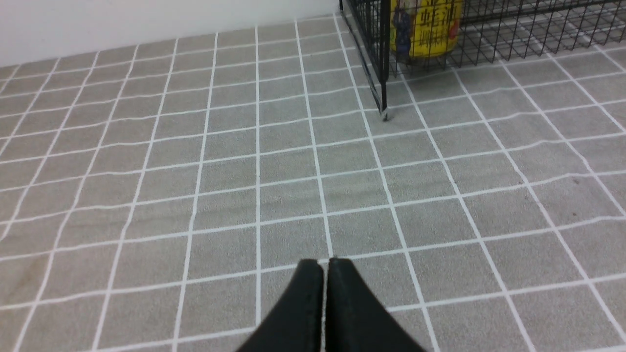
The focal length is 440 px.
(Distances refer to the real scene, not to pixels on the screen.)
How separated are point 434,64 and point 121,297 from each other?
13.45 inches

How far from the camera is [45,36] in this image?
1.716ft

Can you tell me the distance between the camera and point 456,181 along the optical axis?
0.317 metres

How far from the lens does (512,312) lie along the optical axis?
0.241 metres

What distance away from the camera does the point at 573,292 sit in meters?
0.247

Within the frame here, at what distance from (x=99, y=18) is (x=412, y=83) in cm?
37.0

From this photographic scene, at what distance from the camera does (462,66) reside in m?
0.427

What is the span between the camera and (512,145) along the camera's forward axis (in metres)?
0.338

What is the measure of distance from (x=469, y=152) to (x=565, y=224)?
0.283ft

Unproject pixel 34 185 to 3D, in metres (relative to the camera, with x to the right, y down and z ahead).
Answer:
(-0.226, 0.003, 0.358)

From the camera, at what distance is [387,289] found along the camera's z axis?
258 millimetres

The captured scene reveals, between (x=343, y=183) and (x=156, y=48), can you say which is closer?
(x=343, y=183)

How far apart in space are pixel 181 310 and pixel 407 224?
0.151 meters

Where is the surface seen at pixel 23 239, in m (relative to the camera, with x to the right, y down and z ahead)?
(-0.206, 0.041, 0.314)

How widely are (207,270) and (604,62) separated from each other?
1.289 ft

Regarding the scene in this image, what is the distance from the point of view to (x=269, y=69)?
0.459 metres

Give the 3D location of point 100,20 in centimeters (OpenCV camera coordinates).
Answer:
(-25.1, -18.8, 51.9)

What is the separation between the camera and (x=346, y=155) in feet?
1.144

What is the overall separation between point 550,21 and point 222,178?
385 millimetres

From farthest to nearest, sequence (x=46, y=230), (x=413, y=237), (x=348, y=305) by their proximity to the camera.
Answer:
(x=46, y=230), (x=413, y=237), (x=348, y=305)

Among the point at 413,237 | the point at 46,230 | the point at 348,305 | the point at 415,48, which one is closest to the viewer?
the point at 348,305

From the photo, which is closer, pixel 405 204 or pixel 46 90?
pixel 405 204

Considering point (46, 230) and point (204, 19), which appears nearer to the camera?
point (46, 230)
